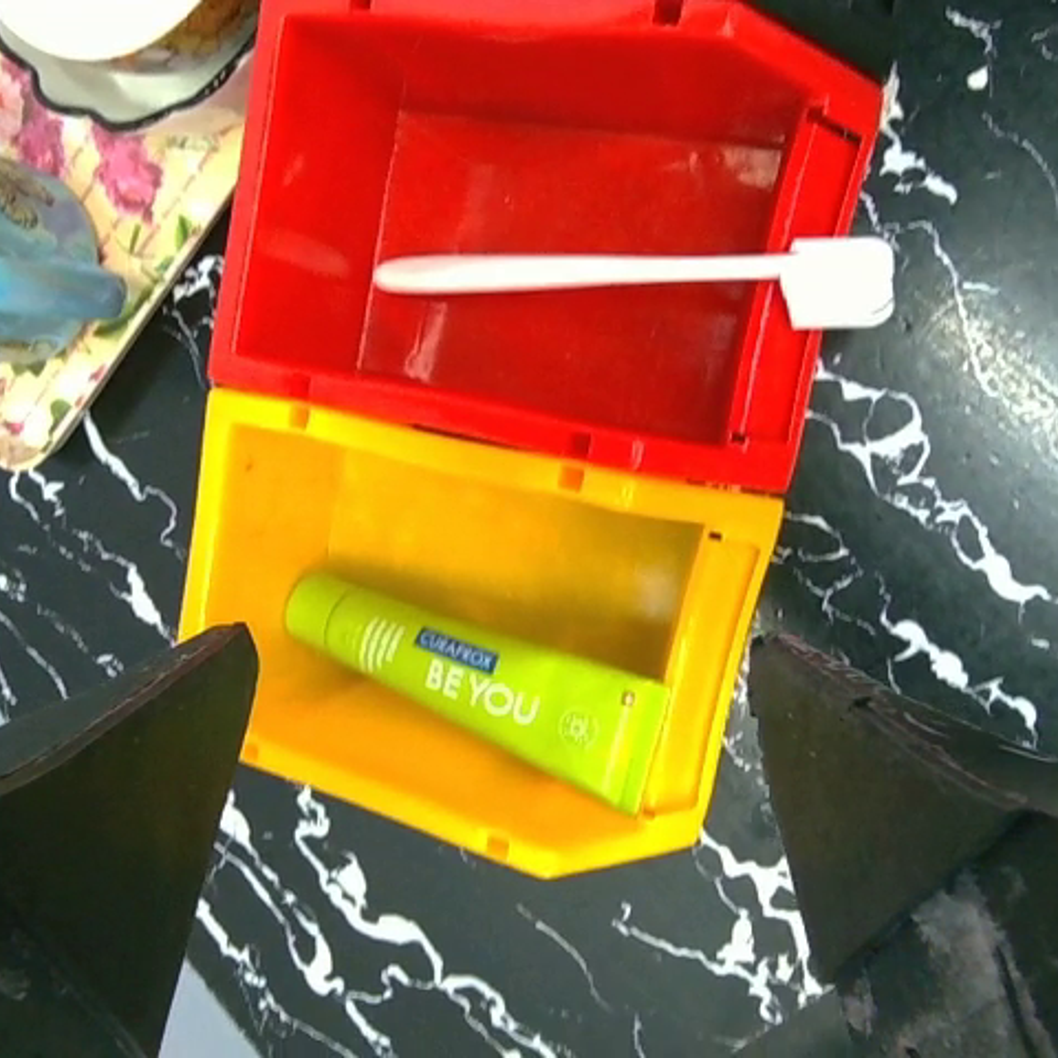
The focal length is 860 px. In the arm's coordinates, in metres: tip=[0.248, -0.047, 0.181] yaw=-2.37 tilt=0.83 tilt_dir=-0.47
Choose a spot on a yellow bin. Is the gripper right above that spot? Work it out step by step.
Yellow bin: pixel (629, 571)
Where the gripper would land: (658, 553)
Gap right in the image ≈ -0.011 m
Gap up in the image ≈ -0.007 m
Image right, in the arm's axes = (cos(yaw), sin(yaw)) = (cos(-2.37), sin(-2.37)) = (-0.717, -0.697)
Image up, in the arm's axes = (-sin(yaw), cos(yaw)) = (0.697, -0.717)
Move = gap right × image right + gap up × image up = -0.011 × (-0.717, -0.697) + (-0.007) × (0.697, -0.717) = (0.003, 0.013) m
Goal = tip + move = (0.248, -0.047) + (0.003, 0.013) = (0.251, -0.034) m
Distance to move = √(0.003² + 0.013²) = 0.013 m
Lined up (within 0.02 m)? 0.013 < 0.02, so yes
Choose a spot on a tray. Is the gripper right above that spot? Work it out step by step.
Tray: pixel (155, 186)
Where the gripper would land: (658, 553)
Gap right in the image ≈ -0.214 m
Gap up in the image ≈ 0.146 m
Image right, in the arm's axes = (cos(yaw), sin(yaw)) = (cos(-2.37), sin(-2.37)) = (-0.717, -0.697)
Image up, in the arm's axes = (-sin(yaw), cos(yaw)) = (0.697, -0.717)
Move = gap right × image right + gap up × image up = -0.214 × (-0.717, -0.697) + 0.146 × (0.697, -0.717) = (0.255, 0.044) m
Goal = tip + move = (0.248, -0.047) + (0.255, 0.044) = (0.503, -0.003) m
Distance to move = √(0.255² + 0.044²) = 0.259 m
Lined up (within 0.02 m)? 0.259 ≥ 0.02, so no
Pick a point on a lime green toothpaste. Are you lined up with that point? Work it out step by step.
Lime green toothpaste: pixel (580, 717)
Where the gripper would land: (658, 553)
Gap right in the image ≈ -0.017 m
Gap up in the image ≈ -0.050 m
Image right, in the arm's axes = (cos(yaw), sin(yaw)) = (cos(-2.37), sin(-2.37)) = (-0.717, -0.697)
Image up, in the arm's axes = (-sin(yaw), cos(yaw)) = (0.697, -0.717)
Move = gap right × image right + gap up × image up = -0.017 × (-0.717, -0.697) + (-0.050) × (0.697, -0.717) = (-0.023, 0.048) m
Goal = tip + move = (0.248, -0.047) + (-0.023, 0.048) = (0.225, 0.001) m
Distance to move = √((-0.023)² + 0.048²) = 0.053 m
Lined up (within 0.02 m)? 0.053 ≥ 0.02, so no
